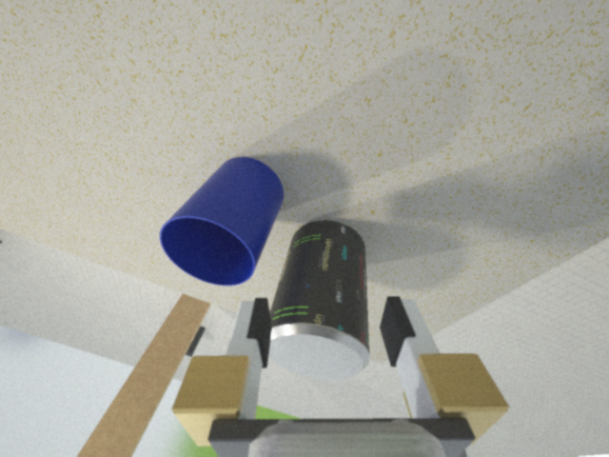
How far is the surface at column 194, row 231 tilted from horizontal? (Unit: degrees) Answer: 90°
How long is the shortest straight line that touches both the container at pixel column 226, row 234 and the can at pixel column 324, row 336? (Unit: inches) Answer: 1 in
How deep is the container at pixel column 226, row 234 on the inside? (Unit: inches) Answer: 3 in
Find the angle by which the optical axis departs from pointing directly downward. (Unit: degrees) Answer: 41°
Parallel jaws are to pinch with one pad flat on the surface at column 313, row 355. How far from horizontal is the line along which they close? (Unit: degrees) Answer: 90°
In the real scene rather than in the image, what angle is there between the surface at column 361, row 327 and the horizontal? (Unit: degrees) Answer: 90°
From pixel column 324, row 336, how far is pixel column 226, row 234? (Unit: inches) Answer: 5 in
